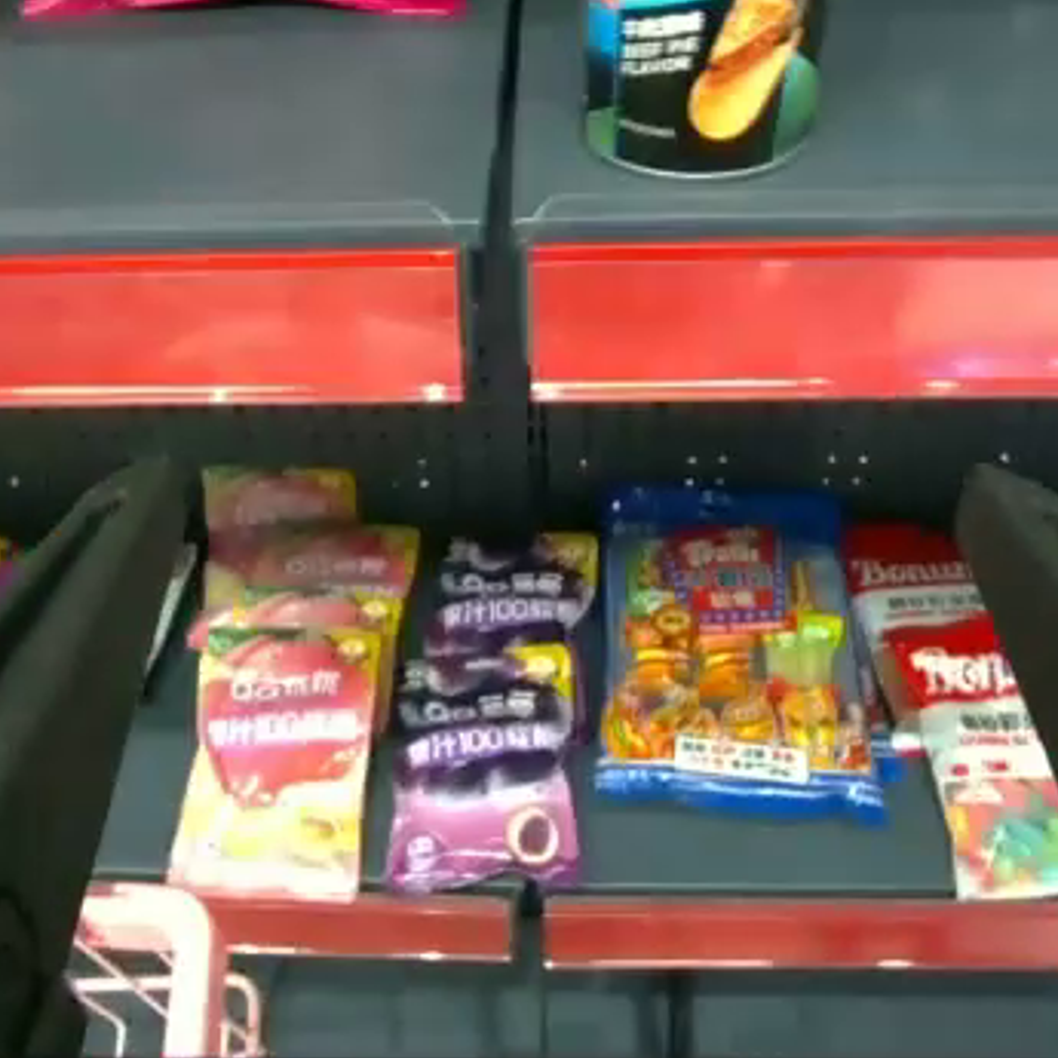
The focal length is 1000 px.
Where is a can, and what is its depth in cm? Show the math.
Location: (703, 38)
Edge pixels: (587, 75), (817, 75)
Size in the image = 817 - 587 = 230 px
Real size ≈ 5.9 cm
Distance = focal length · real size / size in the image = 1000 · 5.9 / 230 = 25.7 cm
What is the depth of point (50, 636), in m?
0.093
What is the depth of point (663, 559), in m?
0.656
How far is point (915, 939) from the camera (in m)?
0.546
